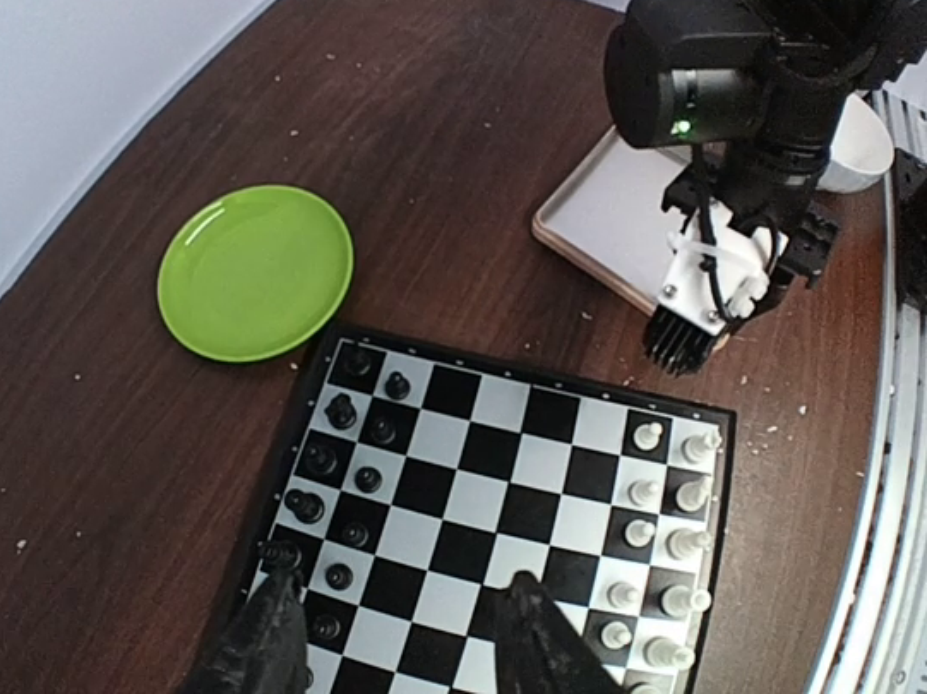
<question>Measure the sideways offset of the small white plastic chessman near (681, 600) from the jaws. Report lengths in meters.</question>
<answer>Relative to the jaws, the side-to-side position of the small white plastic chessman near (681, 600) is 0.163 m right.</answer>
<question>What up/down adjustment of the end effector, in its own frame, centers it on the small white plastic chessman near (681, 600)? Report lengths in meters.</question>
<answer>The up/down offset of the small white plastic chessman near (681, 600) from the tool axis, in the gripper frame, is 0.183 m down.</answer>
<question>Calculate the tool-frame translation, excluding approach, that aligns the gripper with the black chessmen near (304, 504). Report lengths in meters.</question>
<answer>The sideways and vertical offset from the gripper's axis to the black chessmen near (304, 504) is 0.055 m left and 0.151 m down.</answer>
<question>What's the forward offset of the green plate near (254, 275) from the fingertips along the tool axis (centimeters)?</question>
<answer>The gripper's remaining advance to be level with the green plate near (254, 275) is 32.9 cm.</answer>
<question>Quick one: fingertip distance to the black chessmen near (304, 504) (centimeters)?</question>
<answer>Straight-line range from the fingertips to the black chessmen near (304, 504): 23.8 cm.</answer>
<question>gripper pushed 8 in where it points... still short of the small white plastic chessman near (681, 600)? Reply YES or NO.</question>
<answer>NO</answer>
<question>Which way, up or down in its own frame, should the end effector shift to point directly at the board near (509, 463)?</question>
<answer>In the gripper's frame, the vertical direction toward the board near (509, 463) is down.</answer>
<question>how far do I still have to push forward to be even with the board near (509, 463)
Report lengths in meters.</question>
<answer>The gripper's remaining advance to be level with the board near (509, 463) is 0.200 m.</answer>
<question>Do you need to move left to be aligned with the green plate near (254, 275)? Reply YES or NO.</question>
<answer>YES</answer>
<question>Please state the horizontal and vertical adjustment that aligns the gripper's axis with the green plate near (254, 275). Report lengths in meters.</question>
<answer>The alignment correction needed for the green plate near (254, 275) in the tool frame is 0.109 m left and 0.070 m down.</answer>
